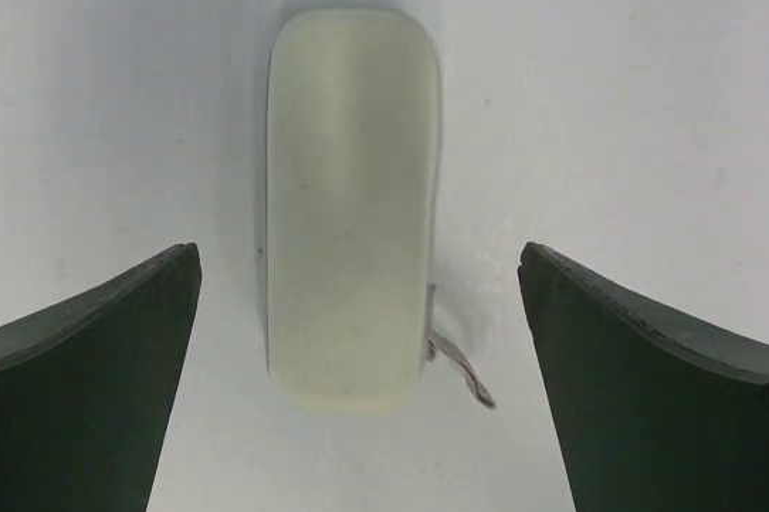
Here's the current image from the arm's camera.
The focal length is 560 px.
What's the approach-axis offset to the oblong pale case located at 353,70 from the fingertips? 10.3cm
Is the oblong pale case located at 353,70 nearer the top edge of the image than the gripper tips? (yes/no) yes
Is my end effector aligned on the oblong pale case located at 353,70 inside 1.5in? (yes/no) yes
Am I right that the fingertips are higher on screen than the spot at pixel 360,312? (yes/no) yes
